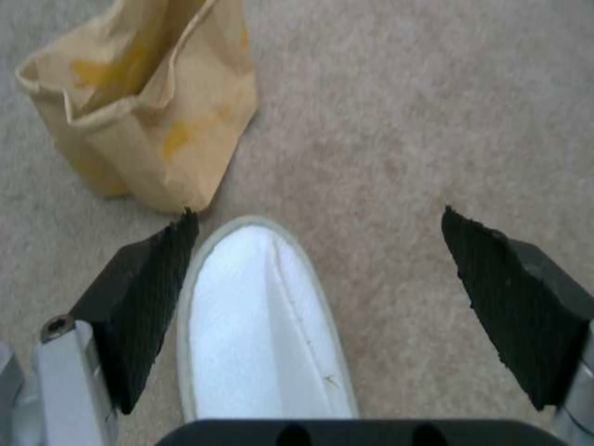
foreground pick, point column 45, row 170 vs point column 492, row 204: Point column 45, row 170
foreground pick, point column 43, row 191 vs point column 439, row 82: Point column 43, row 191
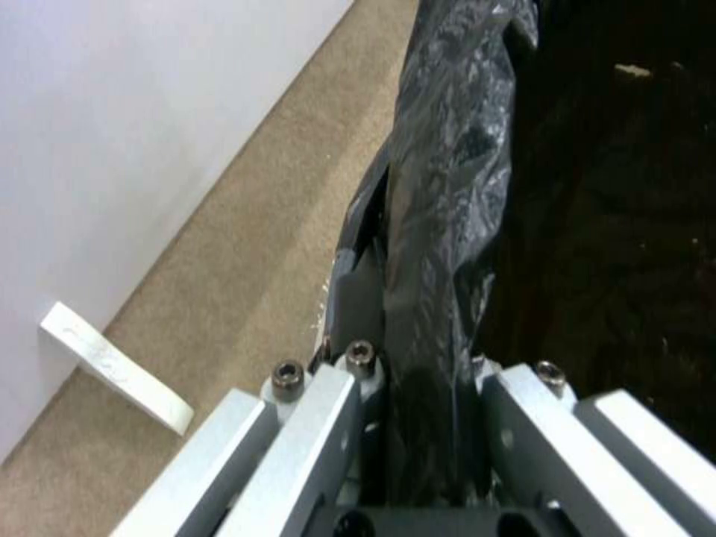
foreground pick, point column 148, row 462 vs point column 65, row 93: Point column 65, row 93
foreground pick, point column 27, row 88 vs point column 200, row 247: Point column 27, row 88
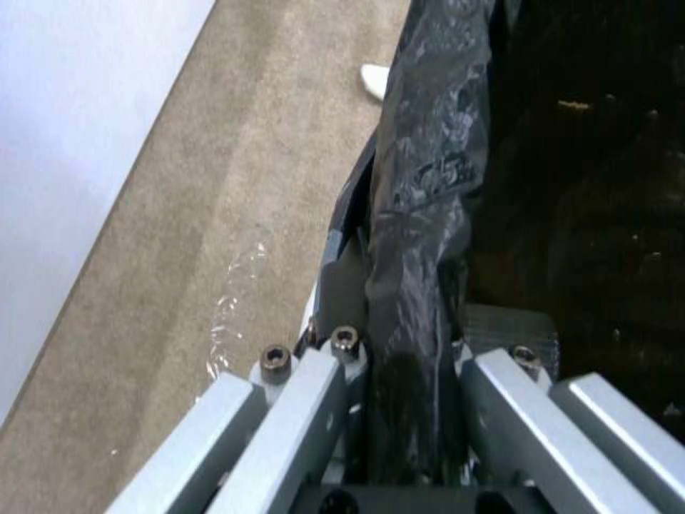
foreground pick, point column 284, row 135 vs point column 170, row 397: Point column 170, row 397
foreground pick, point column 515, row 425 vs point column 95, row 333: Point column 515, row 425
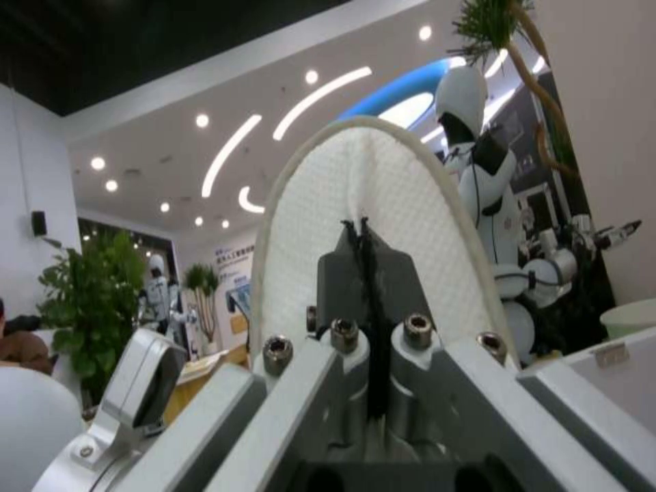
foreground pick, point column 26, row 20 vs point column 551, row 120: Point column 551, row 120
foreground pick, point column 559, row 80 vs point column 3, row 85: Point column 559, row 80
